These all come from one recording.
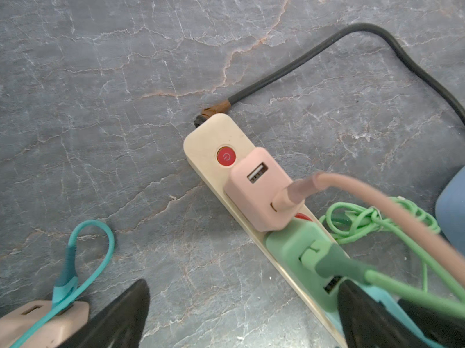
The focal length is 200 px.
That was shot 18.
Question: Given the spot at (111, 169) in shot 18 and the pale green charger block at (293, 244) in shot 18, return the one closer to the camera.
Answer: The pale green charger block at (293, 244) in shot 18.

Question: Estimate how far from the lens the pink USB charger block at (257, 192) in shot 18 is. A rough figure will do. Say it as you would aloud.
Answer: Ten centimetres.

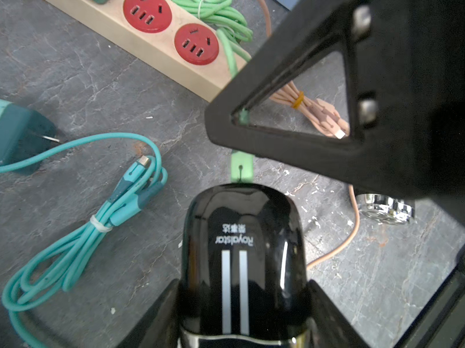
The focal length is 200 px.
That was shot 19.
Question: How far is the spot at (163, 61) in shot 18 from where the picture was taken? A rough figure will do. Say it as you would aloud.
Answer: Nineteen centimetres.

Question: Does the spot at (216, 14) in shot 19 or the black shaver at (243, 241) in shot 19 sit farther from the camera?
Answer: The spot at (216, 14) in shot 19.

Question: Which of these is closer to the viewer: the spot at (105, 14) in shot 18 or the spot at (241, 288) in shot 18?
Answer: The spot at (241, 288) in shot 18.

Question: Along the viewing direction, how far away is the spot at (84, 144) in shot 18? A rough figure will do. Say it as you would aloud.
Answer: Seventeen centimetres.

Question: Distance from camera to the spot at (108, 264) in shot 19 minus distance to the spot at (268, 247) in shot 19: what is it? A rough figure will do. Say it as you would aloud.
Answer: Seven centimetres.

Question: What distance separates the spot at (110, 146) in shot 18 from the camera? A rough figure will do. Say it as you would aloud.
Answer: Eighteen centimetres.

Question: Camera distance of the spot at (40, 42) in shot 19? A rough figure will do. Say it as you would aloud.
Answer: Seventeen centimetres.

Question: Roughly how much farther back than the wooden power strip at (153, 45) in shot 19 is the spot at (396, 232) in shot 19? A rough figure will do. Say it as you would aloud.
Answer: Four centimetres.

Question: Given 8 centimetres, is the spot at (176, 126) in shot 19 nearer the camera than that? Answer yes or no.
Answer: No.

